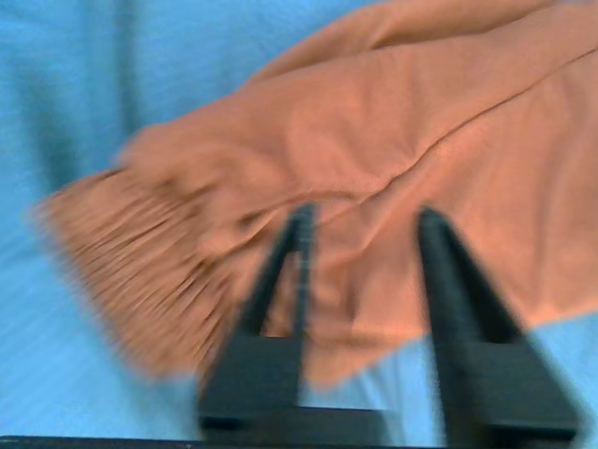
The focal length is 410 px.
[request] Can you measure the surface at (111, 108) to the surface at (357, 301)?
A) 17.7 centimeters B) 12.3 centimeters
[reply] A
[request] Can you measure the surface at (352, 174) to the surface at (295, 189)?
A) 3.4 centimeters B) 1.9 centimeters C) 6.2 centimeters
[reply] A
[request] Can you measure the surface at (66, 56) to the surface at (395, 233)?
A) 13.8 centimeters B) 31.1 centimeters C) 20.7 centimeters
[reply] C
